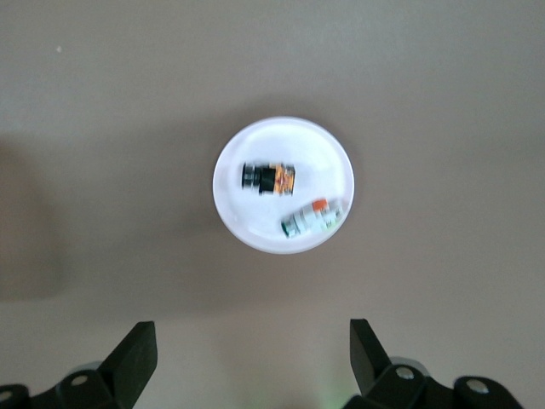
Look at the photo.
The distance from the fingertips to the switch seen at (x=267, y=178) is 282 mm.
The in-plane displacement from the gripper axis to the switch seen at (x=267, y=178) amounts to 5 mm right and 64 mm up.
